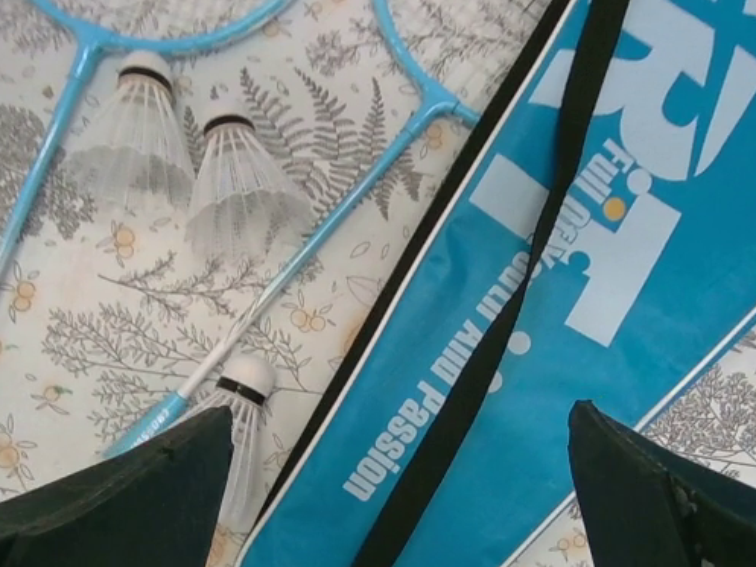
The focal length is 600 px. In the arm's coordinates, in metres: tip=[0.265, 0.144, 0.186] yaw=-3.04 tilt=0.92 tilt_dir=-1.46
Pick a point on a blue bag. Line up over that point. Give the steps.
Blue bag: at (659, 209)
Spot straight below the gripper: (406, 396)
Offset right in the image ~ 0.132 m
Offset up in the image ~ 0.098 m
Image right, in the arm's axes = (cos(yaw), sin(yaw)) = (cos(-3.04), sin(-3.04)) = (-0.995, -0.101)
Image up, in the arm's axes = (-sin(yaw), cos(yaw)) = (0.101, -0.995)
Move = offset right * image right + offset up * image up = 0.132 * (-0.995, -0.101) + 0.098 * (0.101, -0.995) = (-0.121, -0.111) m
New position = tip + move = (0.265, 0.144) + (-0.121, -0.111) = (0.144, 0.033) m
Length of the move = sqrt((-0.121)**2 + (-0.111)**2) = 0.164 m
Lined up before the move (within 0.02 m)? 0.164 >= 0.02, so no
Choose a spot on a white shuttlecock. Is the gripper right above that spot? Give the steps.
White shuttlecock: at (247, 209)
Spot straight below the gripper: (406, 396)
Offset right in the image ~ -0.087 m
Offset up in the image ~ 0.100 m
Image right, in the arm's axes = (cos(yaw), sin(yaw)) = (cos(-3.04), sin(-3.04)) = (-0.995, -0.101)
Image up, in the arm's axes = (-sin(yaw), cos(yaw)) = (0.101, -0.995)
Move = offset right * image right + offset up * image up = -0.087 * (-0.995, -0.101) + 0.100 * (0.101, -0.995) = (0.097, -0.091) m
New position = tip + move = (0.265, 0.144) + (0.097, -0.091) = (0.362, 0.053) m
Length of the move = sqrt(0.097**2 + (-0.091)**2) = 0.133 m
Lined up (within 0.02 m)? 0.133 >= 0.02, so no
